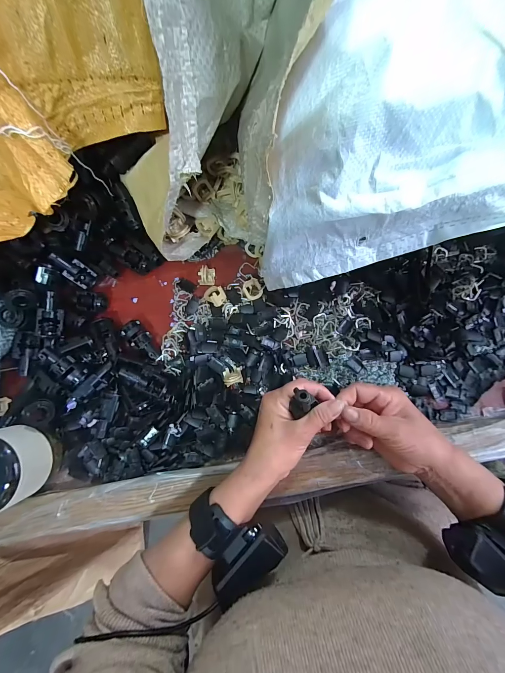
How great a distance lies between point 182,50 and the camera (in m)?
0.164

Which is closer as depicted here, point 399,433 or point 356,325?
point 399,433

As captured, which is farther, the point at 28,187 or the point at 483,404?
the point at 483,404

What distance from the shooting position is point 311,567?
0.276 m

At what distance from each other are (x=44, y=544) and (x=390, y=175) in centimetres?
99.2

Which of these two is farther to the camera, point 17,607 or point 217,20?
point 17,607

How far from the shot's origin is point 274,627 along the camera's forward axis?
0.597 feet

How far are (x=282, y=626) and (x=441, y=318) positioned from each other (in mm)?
328

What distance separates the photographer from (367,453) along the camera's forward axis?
12.39 inches

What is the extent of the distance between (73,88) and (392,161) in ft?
0.968

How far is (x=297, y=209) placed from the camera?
0.808 feet

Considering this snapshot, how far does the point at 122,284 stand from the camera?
0.354 meters

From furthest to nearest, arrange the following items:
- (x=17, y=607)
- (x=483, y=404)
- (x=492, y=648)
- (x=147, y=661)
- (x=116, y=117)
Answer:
(x=17, y=607), (x=483, y=404), (x=116, y=117), (x=147, y=661), (x=492, y=648)

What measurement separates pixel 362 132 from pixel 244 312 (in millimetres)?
203

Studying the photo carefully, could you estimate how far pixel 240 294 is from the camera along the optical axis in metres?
0.348

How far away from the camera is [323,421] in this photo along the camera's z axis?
0.261 metres

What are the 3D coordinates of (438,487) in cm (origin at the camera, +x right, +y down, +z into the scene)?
(17.9, 14.5, 26.5)

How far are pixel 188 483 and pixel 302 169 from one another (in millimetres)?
337

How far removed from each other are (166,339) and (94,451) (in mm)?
148

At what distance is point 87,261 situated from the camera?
33.6cm

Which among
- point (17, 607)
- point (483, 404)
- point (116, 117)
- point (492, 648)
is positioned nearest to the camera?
point (492, 648)

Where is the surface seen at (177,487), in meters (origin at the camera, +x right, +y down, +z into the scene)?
(-0.085, 0.170, 0.310)

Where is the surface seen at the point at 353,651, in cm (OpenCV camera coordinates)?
(6.0, 18.7, 16.4)
